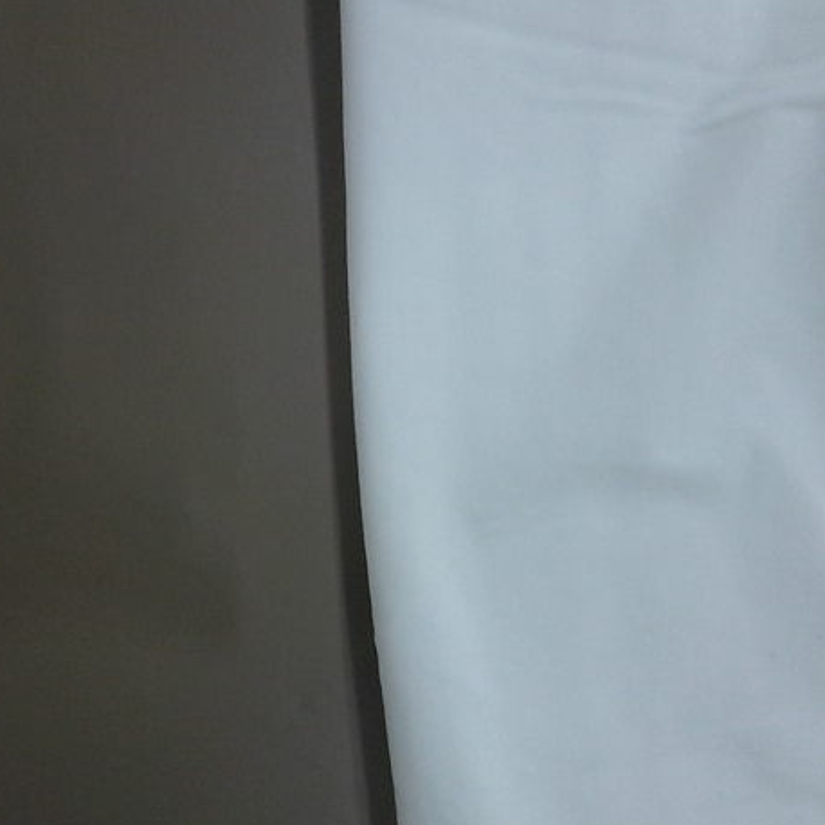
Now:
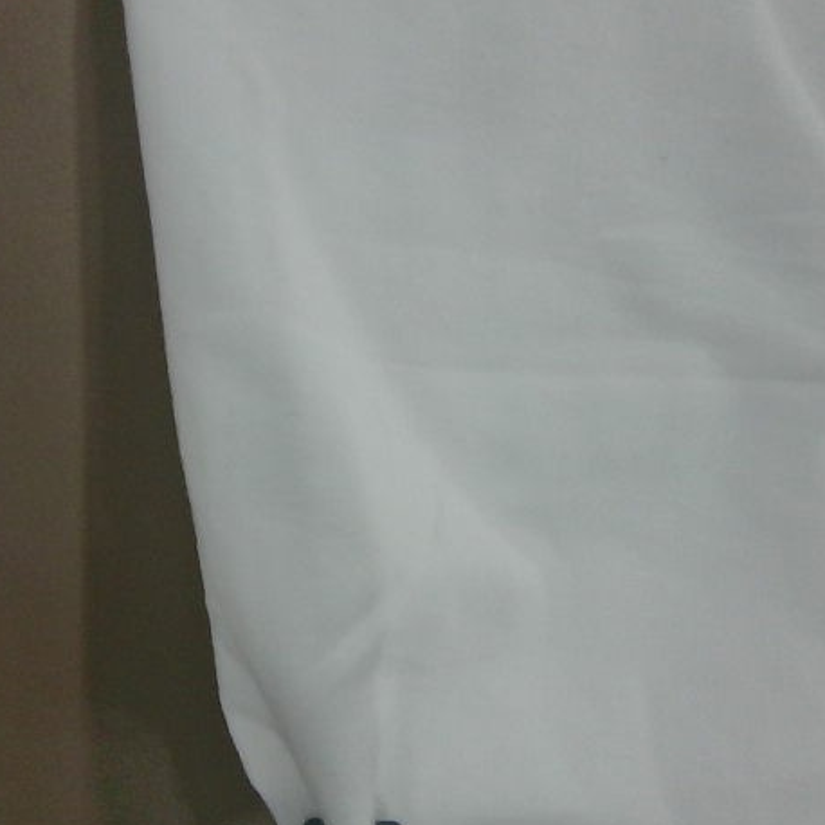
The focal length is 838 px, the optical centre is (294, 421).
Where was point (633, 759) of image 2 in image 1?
out of view
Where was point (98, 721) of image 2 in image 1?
out of view
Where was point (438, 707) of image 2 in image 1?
out of view
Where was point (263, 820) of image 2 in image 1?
out of view
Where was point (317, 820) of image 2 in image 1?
out of view
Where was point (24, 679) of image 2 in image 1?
out of view
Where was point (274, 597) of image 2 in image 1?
out of view
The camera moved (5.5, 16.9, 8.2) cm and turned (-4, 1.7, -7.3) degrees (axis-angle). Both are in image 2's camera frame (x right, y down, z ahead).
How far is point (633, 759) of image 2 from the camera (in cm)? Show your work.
In image 1: out of view, so can't triangulate
Estimated depth ≈ 20.1 cm
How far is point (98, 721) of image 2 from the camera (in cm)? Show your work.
In image 1: out of view, so can't triangulate
Estimated depth ≈ 16.9 cm
